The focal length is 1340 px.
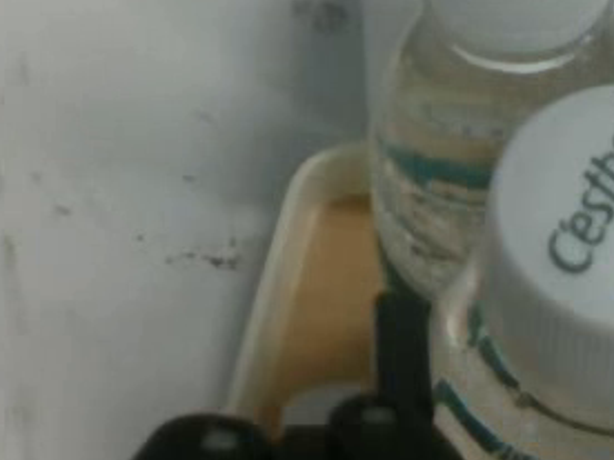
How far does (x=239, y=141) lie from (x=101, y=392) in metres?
0.090

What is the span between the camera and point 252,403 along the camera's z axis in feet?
1.227

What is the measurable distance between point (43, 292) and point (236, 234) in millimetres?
59

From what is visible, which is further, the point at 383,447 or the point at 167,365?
the point at 167,365

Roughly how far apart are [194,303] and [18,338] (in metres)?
0.051

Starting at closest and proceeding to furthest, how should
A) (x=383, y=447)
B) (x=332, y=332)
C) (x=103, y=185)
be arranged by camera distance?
1. (x=383, y=447)
2. (x=332, y=332)
3. (x=103, y=185)

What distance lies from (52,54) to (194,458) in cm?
33.5

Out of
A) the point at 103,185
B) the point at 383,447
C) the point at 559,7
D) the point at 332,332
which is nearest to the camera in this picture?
the point at 383,447

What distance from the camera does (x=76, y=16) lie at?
45.5 cm

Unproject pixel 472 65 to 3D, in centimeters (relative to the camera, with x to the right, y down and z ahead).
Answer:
(2.8, -2.8, 22.7)

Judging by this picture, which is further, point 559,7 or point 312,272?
point 312,272

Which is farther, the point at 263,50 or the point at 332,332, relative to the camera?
the point at 263,50

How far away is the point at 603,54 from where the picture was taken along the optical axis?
0.231 metres

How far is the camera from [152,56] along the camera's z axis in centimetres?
44.5

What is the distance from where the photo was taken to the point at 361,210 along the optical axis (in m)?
0.406

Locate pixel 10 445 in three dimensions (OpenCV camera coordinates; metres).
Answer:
(-0.082, 0.059, 0.383)

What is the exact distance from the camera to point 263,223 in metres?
0.411

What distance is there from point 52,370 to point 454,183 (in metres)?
0.183

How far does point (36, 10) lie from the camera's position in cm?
45.8

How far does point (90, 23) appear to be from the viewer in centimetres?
45.3

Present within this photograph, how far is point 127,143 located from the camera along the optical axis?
1.408 ft

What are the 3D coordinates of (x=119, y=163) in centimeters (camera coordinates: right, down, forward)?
(-5.9, -2.1, 42.6)
